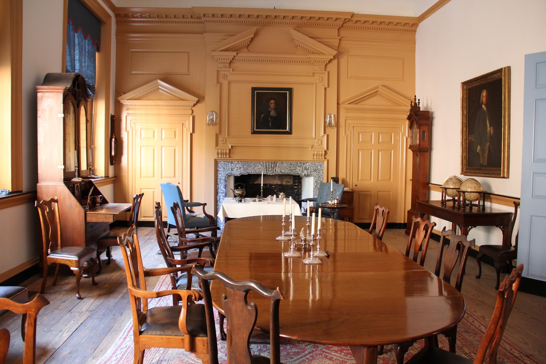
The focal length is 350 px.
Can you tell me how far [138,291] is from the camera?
2.05 meters

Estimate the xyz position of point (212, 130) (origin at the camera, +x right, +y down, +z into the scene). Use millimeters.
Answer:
(-1277, -1087, 7355)

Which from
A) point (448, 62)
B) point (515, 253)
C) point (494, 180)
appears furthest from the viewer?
point (448, 62)

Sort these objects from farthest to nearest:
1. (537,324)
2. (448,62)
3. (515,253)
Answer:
1. (448,62)
2. (515,253)
3. (537,324)

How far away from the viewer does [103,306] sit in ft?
11.7

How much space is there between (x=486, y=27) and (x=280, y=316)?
19.3ft

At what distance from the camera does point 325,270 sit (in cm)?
227

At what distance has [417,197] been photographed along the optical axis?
6.96 metres

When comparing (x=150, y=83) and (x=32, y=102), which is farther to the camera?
(x=150, y=83)

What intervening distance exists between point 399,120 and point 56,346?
23.6ft

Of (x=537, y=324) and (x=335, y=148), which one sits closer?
(x=537, y=324)

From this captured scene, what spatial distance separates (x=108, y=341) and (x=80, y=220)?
2034 mm

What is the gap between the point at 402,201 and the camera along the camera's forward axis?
7812 millimetres

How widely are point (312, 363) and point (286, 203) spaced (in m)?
3.36

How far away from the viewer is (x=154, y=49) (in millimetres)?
7426

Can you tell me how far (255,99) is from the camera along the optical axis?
740 cm

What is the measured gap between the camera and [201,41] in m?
7.41

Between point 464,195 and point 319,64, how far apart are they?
399 centimetres

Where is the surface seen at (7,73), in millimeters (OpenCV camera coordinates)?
(-3101, -1272, 4086)

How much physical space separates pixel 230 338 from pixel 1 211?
12.5 feet

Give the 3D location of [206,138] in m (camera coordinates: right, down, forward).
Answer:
(-1.40, -0.91, 7.38)

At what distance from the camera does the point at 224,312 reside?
1.43 metres

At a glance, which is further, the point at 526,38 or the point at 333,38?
the point at 333,38
